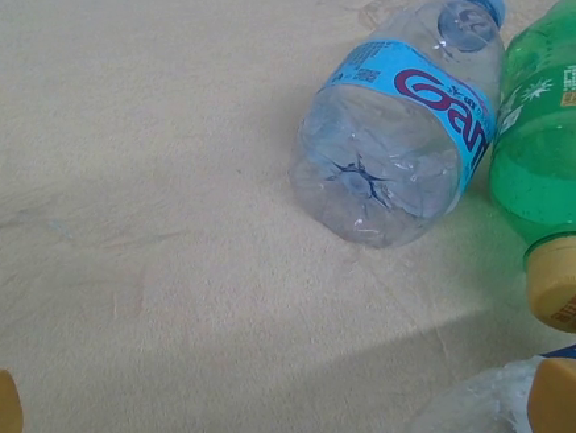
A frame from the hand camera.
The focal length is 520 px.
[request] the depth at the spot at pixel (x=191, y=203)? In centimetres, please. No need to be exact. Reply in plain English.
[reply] In camera coordinates, the spot at pixel (x=191, y=203) has a depth of 21 centimetres.
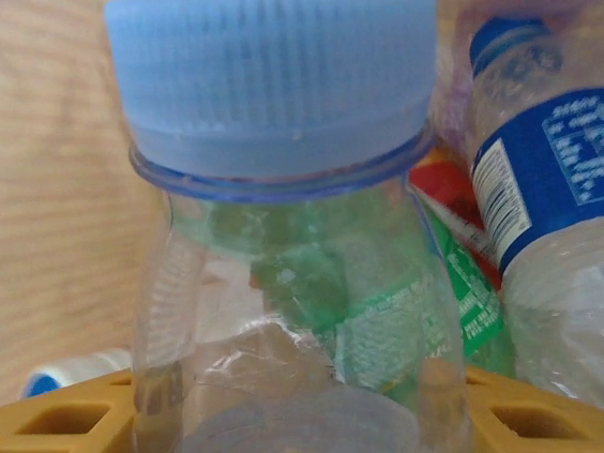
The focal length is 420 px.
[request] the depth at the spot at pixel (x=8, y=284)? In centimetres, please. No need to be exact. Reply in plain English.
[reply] In camera coordinates, the spot at pixel (x=8, y=284) has a depth of 11 centimetres.
